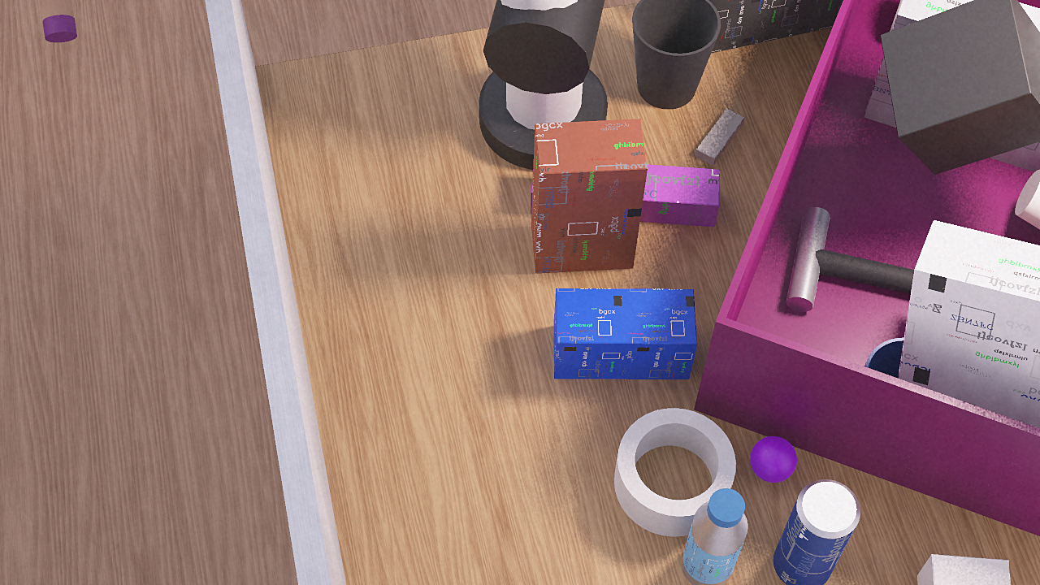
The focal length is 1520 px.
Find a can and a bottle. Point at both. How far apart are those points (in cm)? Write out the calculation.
Can: pixel (816, 533), depth ≈ 125.5 cm
Bottle: pixel (715, 539), depth ≈ 127.6 cm
Offset in the image plane ≈ 8.1 cm
Depth offset = 127.6 - 125.5 = 2.1 cm
Total distance = √(offset in the image plane² + depth offset²) = √(8.1² + 2.1²) = 8.4 cm
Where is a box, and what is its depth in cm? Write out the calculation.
Location: (587, 194)
Opposite edges: (532, 198), (643, 193)
Size in the image = √((643 - 532)² + (198 - 193)²) = 111 px
Real size ≈ 10.4 cm
Distance from the camera = focal length × real size / size in the image = 1520 × 10.4 / 111 = 142.4 cm
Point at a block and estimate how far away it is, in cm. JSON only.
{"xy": [720, 136], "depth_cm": 160.8}
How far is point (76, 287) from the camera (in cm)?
243.9
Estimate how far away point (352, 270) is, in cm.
153.4
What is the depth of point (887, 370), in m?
1.46
